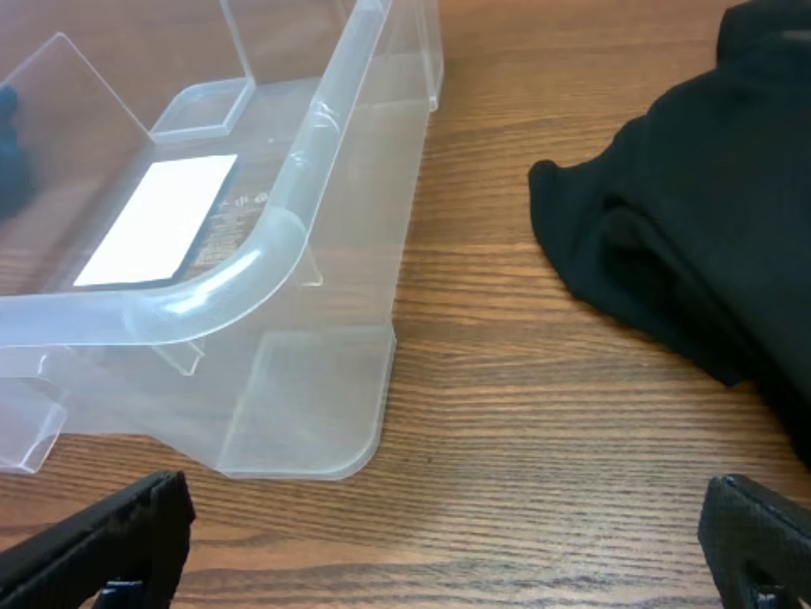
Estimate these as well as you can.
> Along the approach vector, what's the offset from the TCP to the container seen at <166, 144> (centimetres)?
37.5 cm.
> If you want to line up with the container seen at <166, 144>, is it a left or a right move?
Left.
